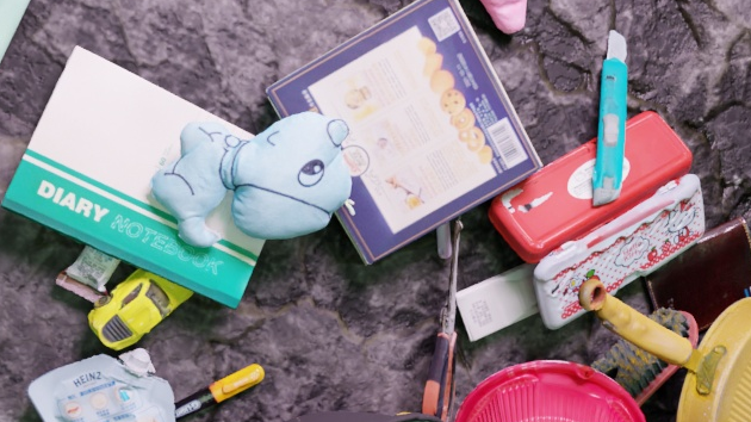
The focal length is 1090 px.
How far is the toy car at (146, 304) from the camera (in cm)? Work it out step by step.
Edges: (102, 344), (175, 283)
Actual span ≈ 8.2 cm
Span in the image = √((175 - 102)² + (344 - 283)²) = 95 px
Distance from the camera = focal length · actual span / span in the image = 1090 · 8.2 / 95 = 94.1 cm
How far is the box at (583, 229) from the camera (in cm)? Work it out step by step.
Edges: (521, 258), (691, 153)
Actual span ≈ 18.9 cm
Span in the image = √((691 - 521)² + (258 - 153)²) = 200 px
Distance from the camera = focal length · actual span / span in the image = 1090 · 18.9 / 200 = 103.0 cm
